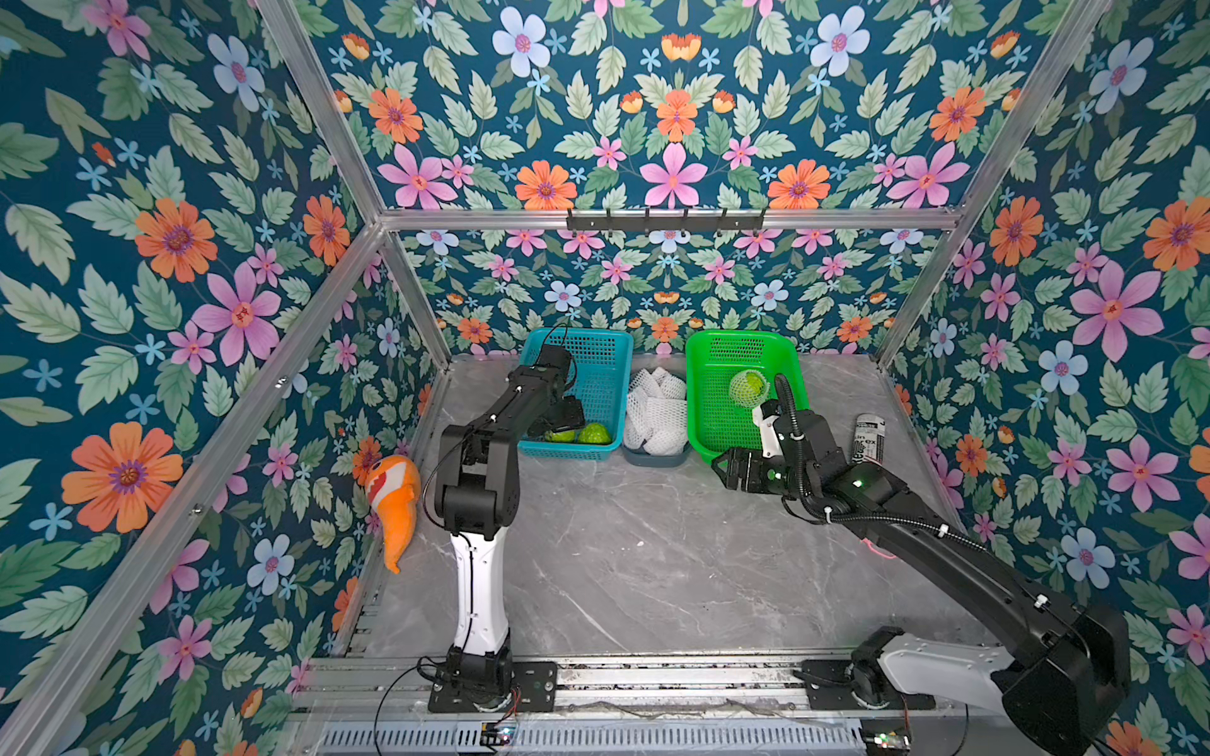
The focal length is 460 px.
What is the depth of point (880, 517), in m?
0.515
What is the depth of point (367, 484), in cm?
90.9
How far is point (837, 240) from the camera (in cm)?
101.1
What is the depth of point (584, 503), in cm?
96.5
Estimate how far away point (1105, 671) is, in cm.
43.2
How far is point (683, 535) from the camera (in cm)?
91.9
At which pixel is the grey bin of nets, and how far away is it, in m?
(634, 458), 1.011 m
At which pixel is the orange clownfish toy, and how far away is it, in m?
(394, 503), 0.884 m
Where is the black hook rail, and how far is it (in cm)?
(646, 222), 93.5 cm
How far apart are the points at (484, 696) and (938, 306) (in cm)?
118.4
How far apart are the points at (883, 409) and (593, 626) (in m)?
0.834
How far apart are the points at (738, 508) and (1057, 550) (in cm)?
52.8
